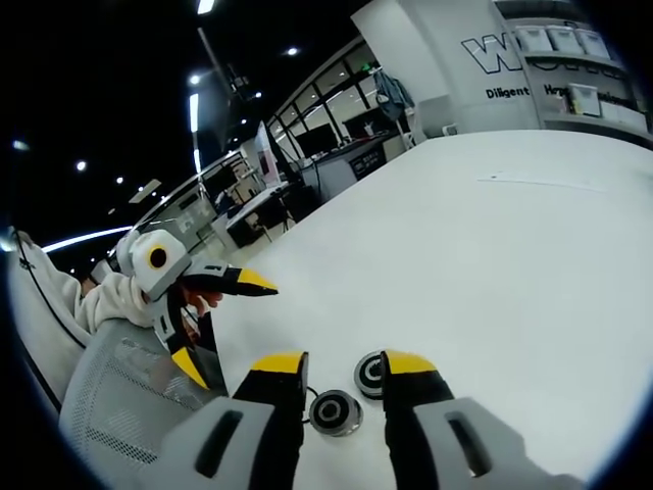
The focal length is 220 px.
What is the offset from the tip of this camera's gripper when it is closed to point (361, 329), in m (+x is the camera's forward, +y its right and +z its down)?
(0.098, 0.022, 0.023)

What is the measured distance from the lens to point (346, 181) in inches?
86.47

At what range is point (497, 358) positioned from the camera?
0.403 ft

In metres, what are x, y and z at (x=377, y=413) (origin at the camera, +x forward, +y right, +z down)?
(0.137, 0.032, 0.131)

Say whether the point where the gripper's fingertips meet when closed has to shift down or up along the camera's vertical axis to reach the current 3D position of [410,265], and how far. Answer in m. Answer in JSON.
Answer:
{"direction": "up", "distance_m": 0.043}

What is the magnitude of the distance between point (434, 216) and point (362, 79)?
3675 mm

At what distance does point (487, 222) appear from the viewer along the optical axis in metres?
0.26

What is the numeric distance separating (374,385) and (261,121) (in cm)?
77.5

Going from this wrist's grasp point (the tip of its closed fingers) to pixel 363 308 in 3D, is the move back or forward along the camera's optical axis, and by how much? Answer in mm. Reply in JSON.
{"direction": "forward", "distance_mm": 121}

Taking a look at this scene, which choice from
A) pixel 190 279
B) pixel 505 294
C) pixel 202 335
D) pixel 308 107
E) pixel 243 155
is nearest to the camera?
pixel 505 294

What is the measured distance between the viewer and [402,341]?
18.7 centimetres

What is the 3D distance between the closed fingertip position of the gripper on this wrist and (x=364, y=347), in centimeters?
8.6

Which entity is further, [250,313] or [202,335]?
[202,335]

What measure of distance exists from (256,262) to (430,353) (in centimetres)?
48.0

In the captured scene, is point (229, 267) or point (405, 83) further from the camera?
point (405, 83)

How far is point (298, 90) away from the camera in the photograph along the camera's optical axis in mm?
3462

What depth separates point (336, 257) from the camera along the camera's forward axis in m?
0.38

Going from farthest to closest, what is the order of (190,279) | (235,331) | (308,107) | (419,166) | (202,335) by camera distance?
(308,107), (202,335), (419,166), (235,331), (190,279)

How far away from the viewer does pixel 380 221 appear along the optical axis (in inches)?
16.44

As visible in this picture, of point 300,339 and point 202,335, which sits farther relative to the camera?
point 202,335

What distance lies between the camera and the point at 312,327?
0.26 meters

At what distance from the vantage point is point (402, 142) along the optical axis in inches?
85.51

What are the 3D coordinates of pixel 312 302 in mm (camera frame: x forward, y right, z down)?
(301, -35, 73)

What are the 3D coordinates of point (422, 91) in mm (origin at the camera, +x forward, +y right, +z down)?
(1701, 903, -1695)

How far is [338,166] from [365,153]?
32.4cm

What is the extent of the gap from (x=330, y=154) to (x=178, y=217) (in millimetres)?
3782

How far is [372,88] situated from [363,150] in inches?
68.94
